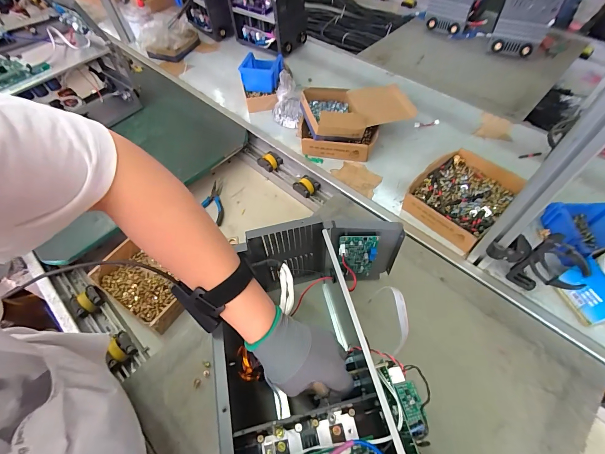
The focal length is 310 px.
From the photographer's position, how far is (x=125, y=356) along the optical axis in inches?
23.54

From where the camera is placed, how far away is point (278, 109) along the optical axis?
944mm

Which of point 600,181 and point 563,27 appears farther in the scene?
point 563,27

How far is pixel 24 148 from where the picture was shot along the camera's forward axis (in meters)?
0.21

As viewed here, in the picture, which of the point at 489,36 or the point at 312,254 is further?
the point at 489,36

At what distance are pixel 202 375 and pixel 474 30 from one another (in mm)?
1395

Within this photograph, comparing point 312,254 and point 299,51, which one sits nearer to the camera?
point 312,254

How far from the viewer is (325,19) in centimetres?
141.6

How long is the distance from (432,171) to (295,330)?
56.9 centimetres

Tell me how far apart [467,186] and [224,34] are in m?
1.08

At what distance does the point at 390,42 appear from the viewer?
1.19 metres

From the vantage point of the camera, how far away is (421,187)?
72.6cm

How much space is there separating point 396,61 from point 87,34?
98.0 centimetres

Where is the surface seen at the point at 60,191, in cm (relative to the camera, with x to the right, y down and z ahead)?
(-18.0, -2.6, 22.8)

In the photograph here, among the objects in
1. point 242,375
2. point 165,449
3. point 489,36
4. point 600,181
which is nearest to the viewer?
point 242,375

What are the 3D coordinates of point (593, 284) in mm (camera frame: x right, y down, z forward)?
(486, 96, 514)

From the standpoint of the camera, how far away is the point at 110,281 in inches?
28.08

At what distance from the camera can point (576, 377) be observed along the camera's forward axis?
1.701 ft

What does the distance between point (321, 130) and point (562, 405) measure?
703mm

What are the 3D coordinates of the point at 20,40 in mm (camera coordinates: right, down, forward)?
(-1210, -802, 1318)

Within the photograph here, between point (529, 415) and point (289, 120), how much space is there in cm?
85.5

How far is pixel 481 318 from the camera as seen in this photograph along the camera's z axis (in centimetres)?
58.3

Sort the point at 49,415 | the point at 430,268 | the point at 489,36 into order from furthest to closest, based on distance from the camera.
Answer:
the point at 489,36, the point at 430,268, the point at 49,415
